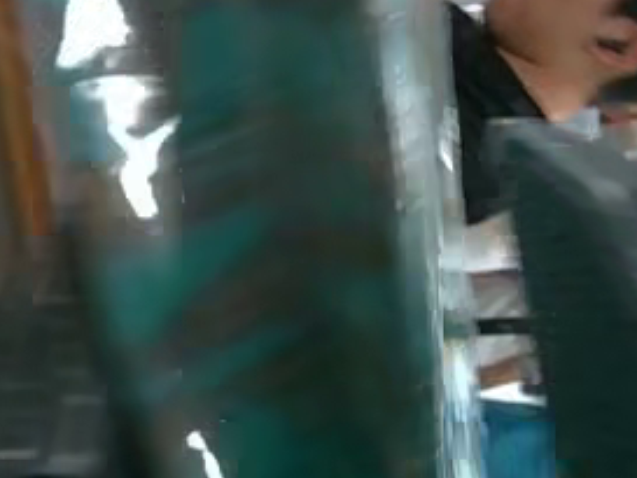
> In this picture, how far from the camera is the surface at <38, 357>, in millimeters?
70 millimeters
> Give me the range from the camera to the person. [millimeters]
916 millimeters
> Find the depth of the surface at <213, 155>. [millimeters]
65 millimeters
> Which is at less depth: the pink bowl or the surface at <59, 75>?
not in view
